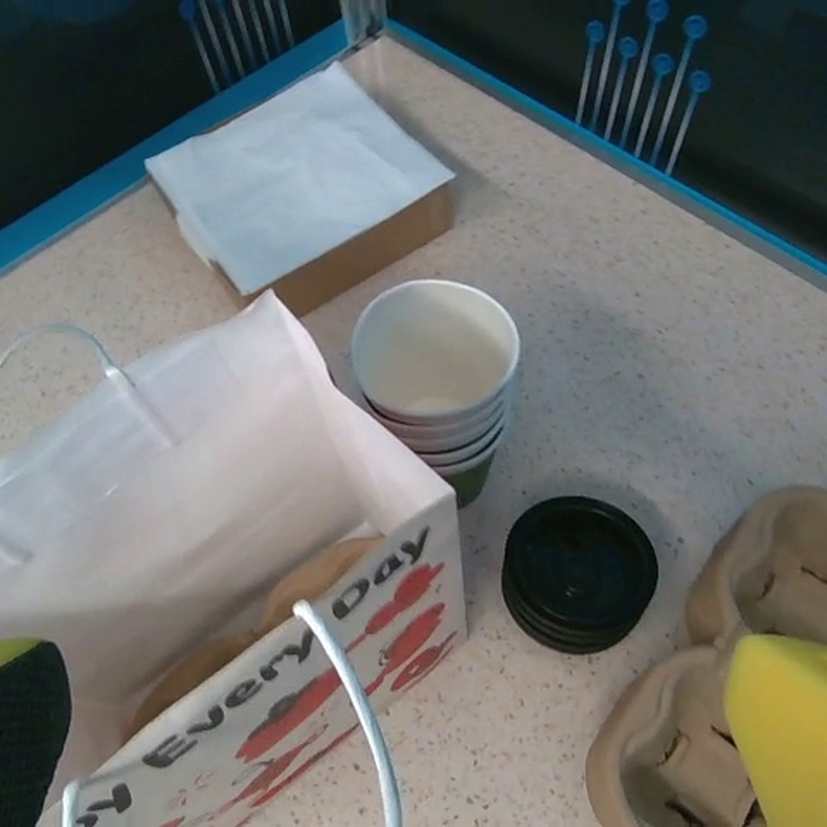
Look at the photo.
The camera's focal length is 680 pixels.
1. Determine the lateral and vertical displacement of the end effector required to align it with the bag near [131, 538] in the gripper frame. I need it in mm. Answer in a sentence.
Aligning the claw with the bag near [131, 538] in gripper coordinates takes 117 mm left and 114 mm down.
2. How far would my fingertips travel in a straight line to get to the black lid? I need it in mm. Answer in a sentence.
Measured from the fingertips, the black lid is 355 mm away.
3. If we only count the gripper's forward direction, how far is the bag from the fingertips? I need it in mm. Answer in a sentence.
Along the tool axis, the bag sits beyond the tool tip by 185 mm.
